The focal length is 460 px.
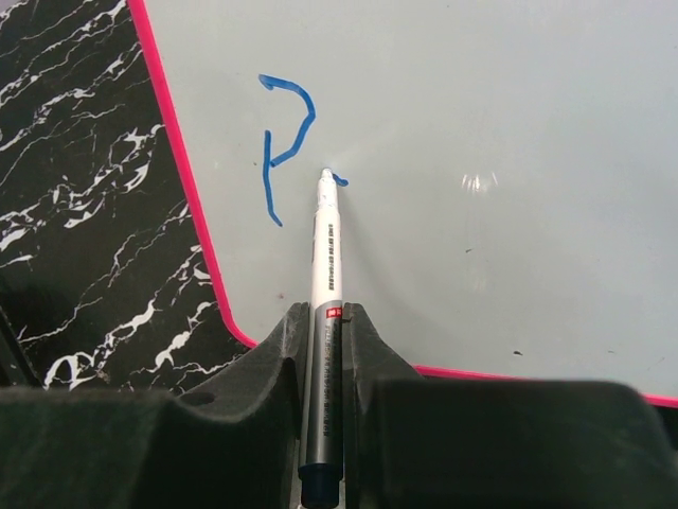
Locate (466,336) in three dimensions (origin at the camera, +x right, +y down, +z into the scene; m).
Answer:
(0.063, 0.040, 0.223)

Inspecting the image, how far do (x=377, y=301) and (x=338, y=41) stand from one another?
11.7 cm

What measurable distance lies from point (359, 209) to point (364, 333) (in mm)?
93

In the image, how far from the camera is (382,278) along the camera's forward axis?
0.215m

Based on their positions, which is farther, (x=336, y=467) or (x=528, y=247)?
(x=528, y=247)

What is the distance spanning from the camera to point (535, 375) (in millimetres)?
227

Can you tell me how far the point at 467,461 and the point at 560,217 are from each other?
16.9 centimetres

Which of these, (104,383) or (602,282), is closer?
(602,282)

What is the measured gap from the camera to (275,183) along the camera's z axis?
19.9 cm

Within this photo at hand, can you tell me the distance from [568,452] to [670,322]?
0.206 meters

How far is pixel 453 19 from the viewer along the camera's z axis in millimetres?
149

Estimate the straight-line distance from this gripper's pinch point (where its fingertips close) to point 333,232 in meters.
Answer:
0.029

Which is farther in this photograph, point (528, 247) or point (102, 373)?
point (102, 373)

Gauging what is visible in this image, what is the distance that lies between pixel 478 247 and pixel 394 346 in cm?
7.4

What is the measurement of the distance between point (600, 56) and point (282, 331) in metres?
0.131

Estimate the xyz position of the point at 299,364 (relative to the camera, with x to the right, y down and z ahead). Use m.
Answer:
(-0.009, 0.025, 0.106)

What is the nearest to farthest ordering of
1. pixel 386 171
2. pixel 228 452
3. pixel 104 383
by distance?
pixel 228 452, pixel 386 171, pixel 104 383

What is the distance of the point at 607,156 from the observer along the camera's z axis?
6.31 inches

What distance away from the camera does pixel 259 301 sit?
24.3cm

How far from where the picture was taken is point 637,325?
196mm

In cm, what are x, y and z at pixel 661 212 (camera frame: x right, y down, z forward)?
(12.0, -1.6, 16.6)

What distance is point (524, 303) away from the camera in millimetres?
204

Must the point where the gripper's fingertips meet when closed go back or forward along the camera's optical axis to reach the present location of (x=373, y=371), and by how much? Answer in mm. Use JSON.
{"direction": "back", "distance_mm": 62}

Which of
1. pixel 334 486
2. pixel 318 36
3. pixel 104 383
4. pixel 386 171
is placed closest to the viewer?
pixel 334 486

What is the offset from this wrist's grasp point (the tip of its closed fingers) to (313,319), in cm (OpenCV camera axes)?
(-0.3, 0.0, -1.5)

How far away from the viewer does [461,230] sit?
191 millimetres

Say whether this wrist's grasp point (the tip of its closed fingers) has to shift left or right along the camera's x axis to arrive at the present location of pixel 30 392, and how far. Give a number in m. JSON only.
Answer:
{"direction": "left", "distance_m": 0.019}
